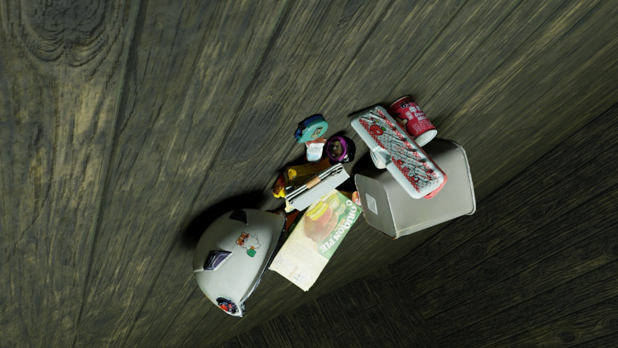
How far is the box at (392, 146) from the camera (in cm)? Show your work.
Opposite edges: (361, 110), (435, 194)
True size ≈ 21.5 cm
Size in pixels = √((435 - 361)² + (194 - 110)²) = 112 px
Focal length ≈ 440 px
Distance from the camera = focal length · true size / size in pixels = 440 · 21.5 / 112 = 84.5 cm
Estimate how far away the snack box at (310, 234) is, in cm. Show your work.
Opposite edges: (345, 192), (287, 279)
True size ≈ 25.1 cm
Size in pixels = √((345 - 287)² + (279 - 192)²) = 105 px
Distance from the camera = focal length · true size / size in pixels = 440 · 25.1 / 105 = 105.2 cm
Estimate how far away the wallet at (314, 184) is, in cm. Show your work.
Opposite edges: (286, 206), (344, 167)
True size ≈ 14.1 cm
Size in pixels = √((344 - 286)² + (206 - 167)²) = 70 px
Distance from the camera = focal length · true size / size in pixels = 440 · 14.1 / 70 = 88.6 cm
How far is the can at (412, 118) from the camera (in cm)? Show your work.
Opposite edges: (395, 100), (432, 139)
True size ≈ 10.9 cm
Size in pixels = √((432 - 395)² + (139 - 100)²) = 54 px
Distance from the camera = focal length · true size / size in pixels = 440 · 10.9 / 54 = 88.8 cm
